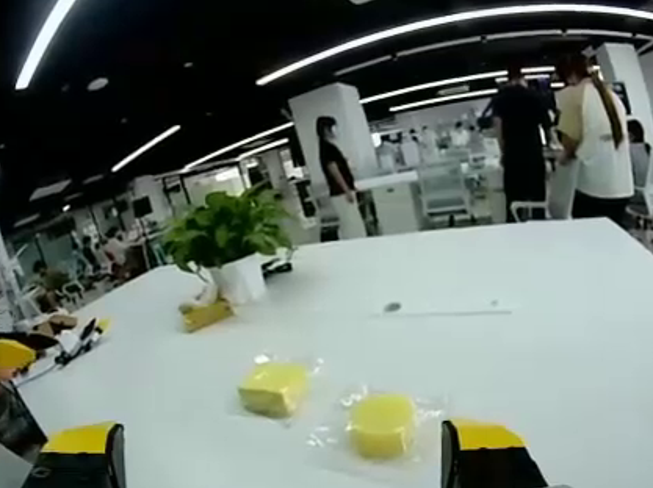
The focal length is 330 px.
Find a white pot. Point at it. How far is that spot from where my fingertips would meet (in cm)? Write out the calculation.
Where the fingertips would meet: at (310, 416), depth ~ 12.8 cm
White pot: at (240, 280), depth ~ 91.3 cm
Ahead = object depth - fingertip depth = 91.3 - 12.8 = 78.5 cm
Right of the fingertips ~ -13.0 cm
Down from the fingertips ~ -5.9 cm
Distance = sqrt(ahead**2 + right**2 + down**2) = sqrt(78.5**2 + (-13.0)**2 + (-5.9)**2) = 79.8 cm
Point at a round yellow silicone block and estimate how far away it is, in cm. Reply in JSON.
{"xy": [382, 419], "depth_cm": 33.6}
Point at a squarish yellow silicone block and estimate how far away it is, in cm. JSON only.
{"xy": [271, 390], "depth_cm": 45.0}
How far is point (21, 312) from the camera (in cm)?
172.7
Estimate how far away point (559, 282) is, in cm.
50.8
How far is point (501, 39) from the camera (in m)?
3.404
